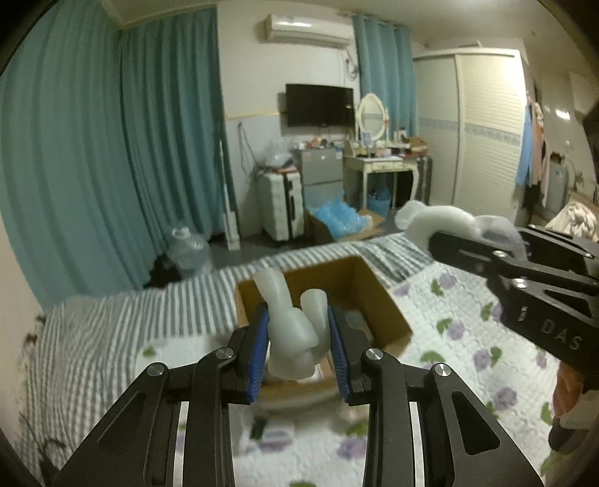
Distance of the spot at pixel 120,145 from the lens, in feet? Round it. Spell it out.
Four feet
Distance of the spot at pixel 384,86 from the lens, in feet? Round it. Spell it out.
Six feet
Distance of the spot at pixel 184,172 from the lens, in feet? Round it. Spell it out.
Six feet
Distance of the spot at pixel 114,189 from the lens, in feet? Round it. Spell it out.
Four feet
